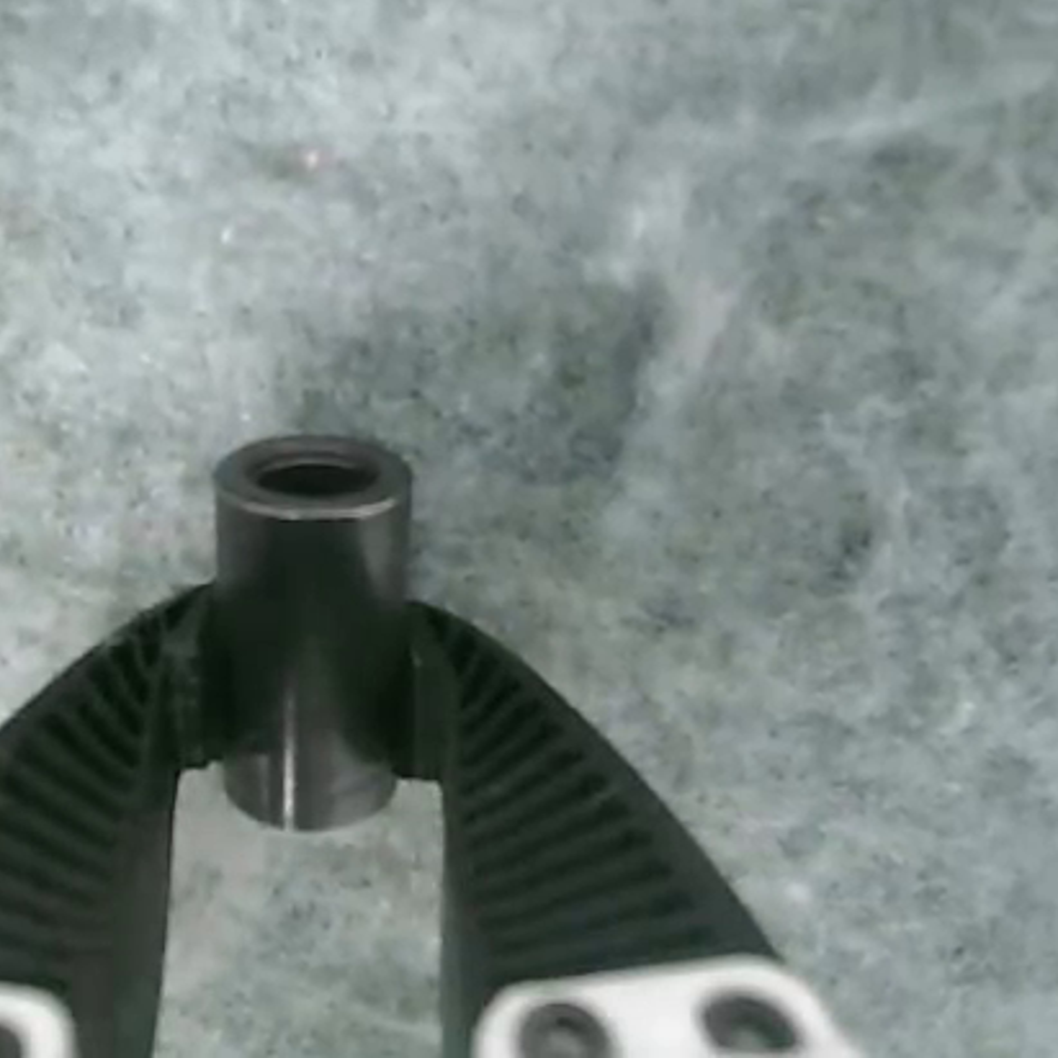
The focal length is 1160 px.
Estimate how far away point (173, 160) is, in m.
0.124
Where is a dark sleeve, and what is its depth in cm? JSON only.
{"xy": [307, 559], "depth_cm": 10.7}
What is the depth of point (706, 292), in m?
0.128
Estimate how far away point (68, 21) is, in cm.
12.2
